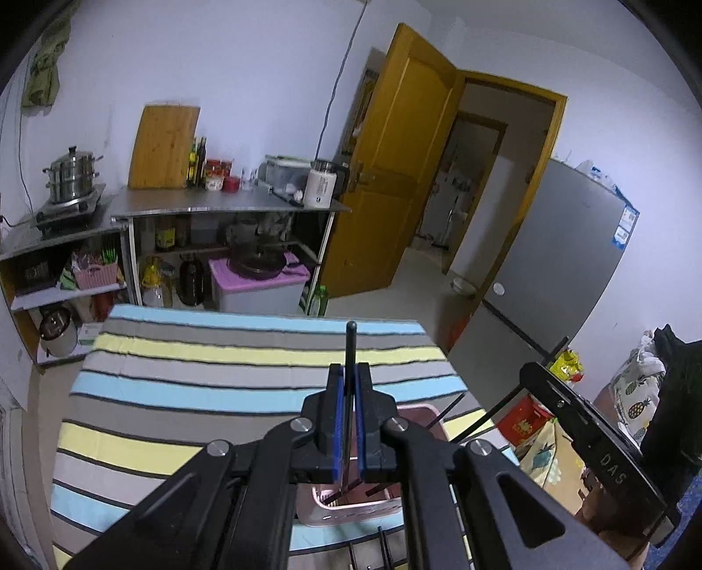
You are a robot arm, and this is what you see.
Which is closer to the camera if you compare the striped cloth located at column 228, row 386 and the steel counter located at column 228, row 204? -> the striped cloth
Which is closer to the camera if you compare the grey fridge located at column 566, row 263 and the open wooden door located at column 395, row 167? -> the grey fridge
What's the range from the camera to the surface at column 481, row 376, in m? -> 1.229 meters
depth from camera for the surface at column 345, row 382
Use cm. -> 12.2 centimeters
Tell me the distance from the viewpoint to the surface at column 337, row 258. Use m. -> 1.743 meters
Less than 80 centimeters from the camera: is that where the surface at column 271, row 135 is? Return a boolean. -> false
